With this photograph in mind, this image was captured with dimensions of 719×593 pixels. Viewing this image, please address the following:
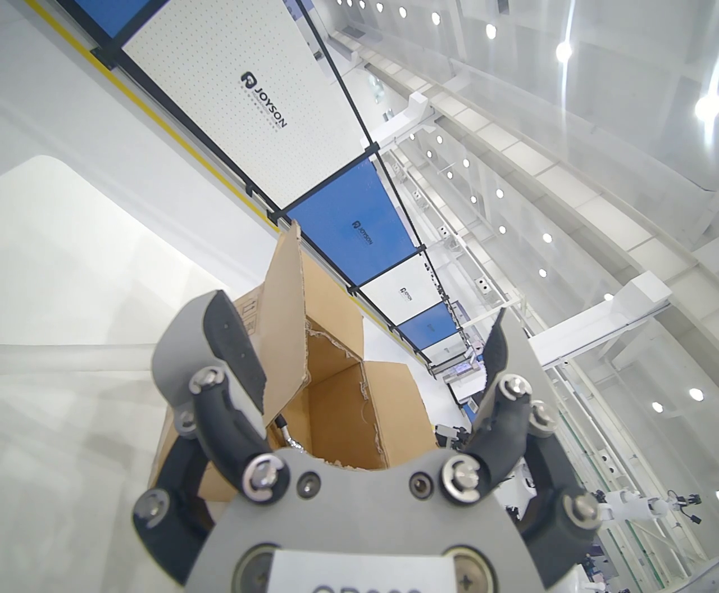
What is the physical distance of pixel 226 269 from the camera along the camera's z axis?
1590mm

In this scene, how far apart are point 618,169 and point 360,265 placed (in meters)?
6.804

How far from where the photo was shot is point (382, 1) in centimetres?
816.5

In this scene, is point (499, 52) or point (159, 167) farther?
point (499, 52)

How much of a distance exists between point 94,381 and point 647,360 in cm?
971.7

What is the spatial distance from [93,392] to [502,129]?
32.889 ft

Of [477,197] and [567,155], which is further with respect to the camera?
[477,197]

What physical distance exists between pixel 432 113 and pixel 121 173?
9638 millimetres

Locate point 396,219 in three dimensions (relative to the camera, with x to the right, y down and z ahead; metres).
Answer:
(0.323, -0.827, 2.888)

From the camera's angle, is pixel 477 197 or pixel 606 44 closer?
pixel 606 44

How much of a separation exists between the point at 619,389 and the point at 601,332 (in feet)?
8.757

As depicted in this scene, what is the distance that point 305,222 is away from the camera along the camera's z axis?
2.635m

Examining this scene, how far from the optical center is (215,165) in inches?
80.04

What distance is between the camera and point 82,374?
278 millimetres

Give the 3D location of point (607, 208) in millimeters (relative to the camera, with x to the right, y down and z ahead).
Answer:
(5791, -2134, 6130)

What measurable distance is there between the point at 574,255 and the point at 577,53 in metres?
4.650

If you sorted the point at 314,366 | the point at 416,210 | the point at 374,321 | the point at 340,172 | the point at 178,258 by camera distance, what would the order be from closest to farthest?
1. the point at 178,258
2. the point at 314,366
3. the point at 340,172
4. the point at 374,321
5. the point at 416,210

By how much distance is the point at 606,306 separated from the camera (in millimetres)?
5964

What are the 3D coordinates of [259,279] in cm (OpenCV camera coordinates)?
(-74.7, -12.2, 187.1)

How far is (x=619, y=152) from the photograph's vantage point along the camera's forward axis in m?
5.480

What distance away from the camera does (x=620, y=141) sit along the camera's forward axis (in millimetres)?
5338

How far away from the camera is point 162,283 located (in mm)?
427

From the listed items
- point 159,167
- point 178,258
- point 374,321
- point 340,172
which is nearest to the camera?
point 178,258
